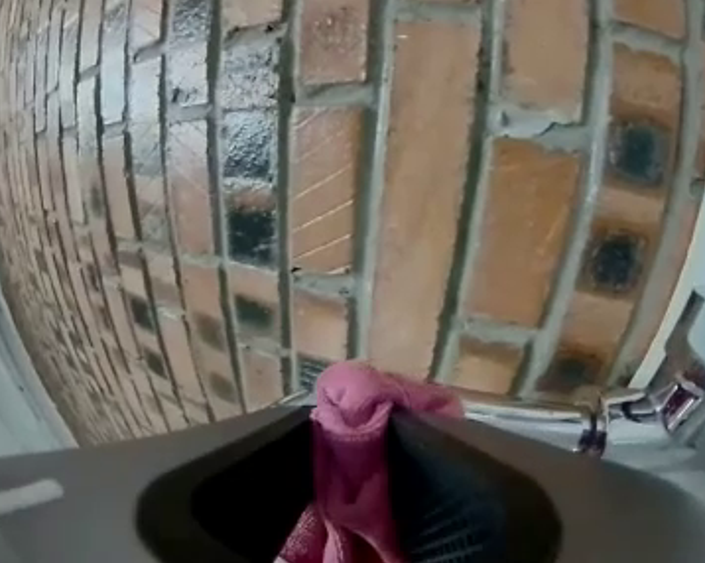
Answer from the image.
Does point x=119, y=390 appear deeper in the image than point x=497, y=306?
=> Yes.
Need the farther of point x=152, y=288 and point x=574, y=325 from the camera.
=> Point x=152, y=288 sits farther back.
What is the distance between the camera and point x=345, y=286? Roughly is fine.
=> The depth is 21 centimetres.
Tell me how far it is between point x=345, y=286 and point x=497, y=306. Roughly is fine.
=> Around 10 centimetres.
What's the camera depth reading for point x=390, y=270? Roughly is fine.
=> Estimated at 19 centimetres.
